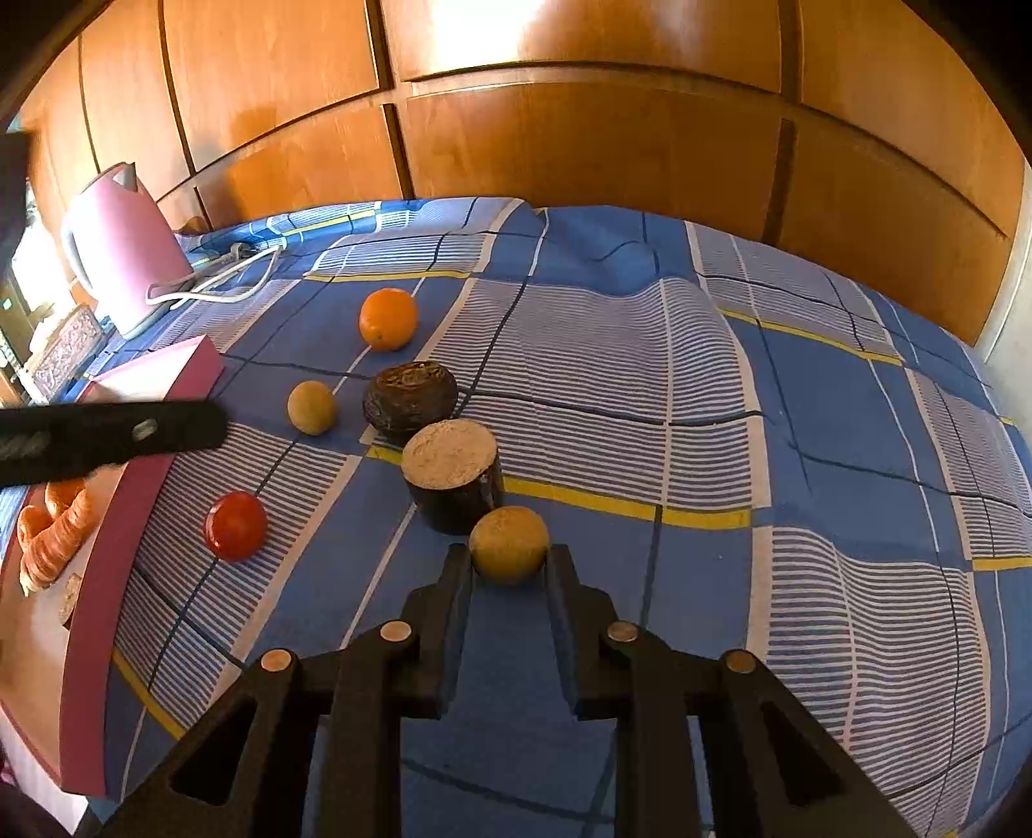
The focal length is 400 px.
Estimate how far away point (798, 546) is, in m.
0.11
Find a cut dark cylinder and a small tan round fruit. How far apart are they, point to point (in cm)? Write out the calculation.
Cut dark cylinder: pixel (449, 463), depth: about 13.5 cm
Small tan round fruit: pixel (510, 536), depth: about 11.9 cm
Offset in the image plane: about 3.0 cm
Depth offset = 13.5 - 11.9 = 1.6 cm
Total distance = sqrt(offset in the image plane^2 + depth offset^2) = sqrt(3.0^2 + 1.6^2) = 3.4 cm
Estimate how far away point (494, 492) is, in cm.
14.1
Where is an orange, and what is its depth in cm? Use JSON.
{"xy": [388, 318], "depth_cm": 20.7}
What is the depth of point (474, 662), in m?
0.11
